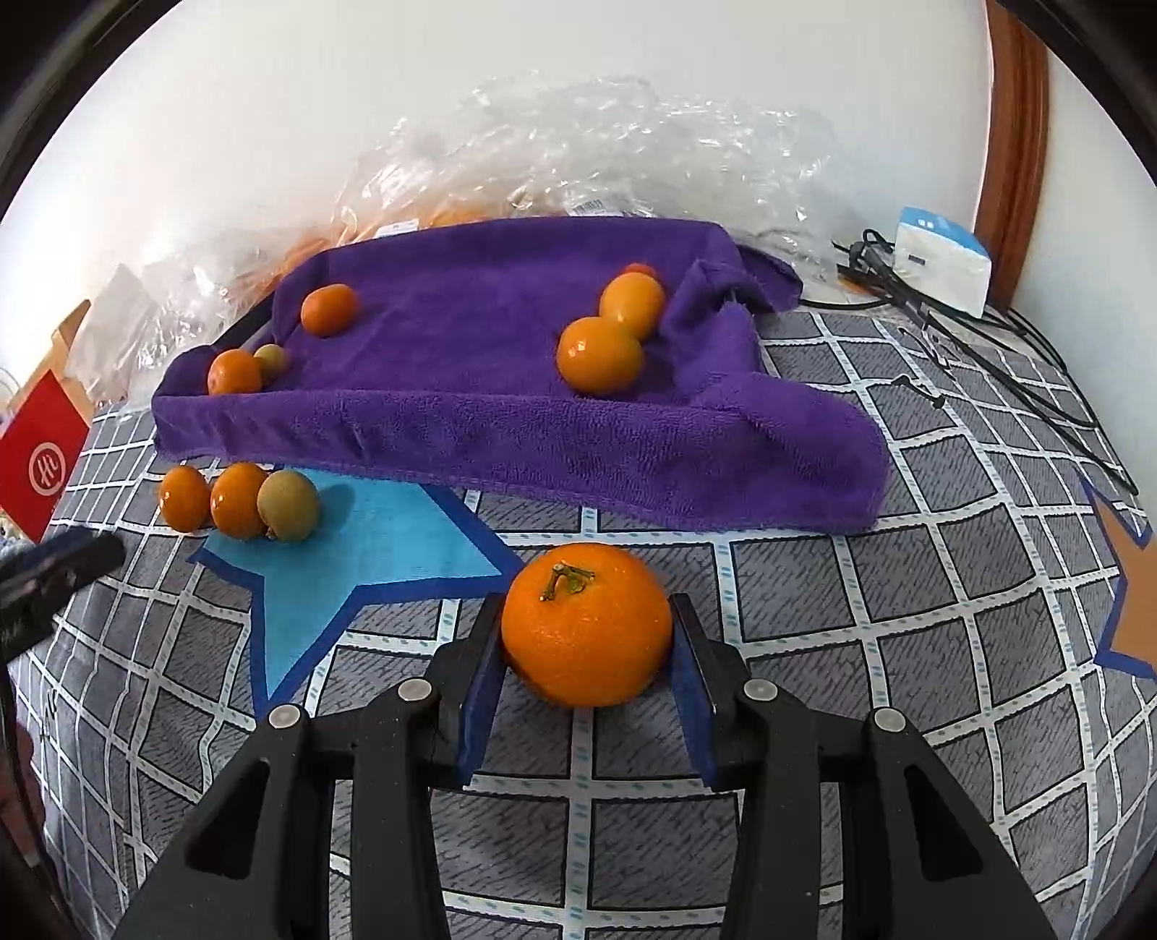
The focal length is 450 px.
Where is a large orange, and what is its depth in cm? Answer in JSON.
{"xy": [584, 614], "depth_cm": 9.1}
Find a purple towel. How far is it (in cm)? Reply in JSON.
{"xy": [479, 396], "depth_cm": 13.6}
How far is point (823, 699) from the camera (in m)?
0.101
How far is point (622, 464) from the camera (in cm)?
13.5
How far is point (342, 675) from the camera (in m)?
0.115
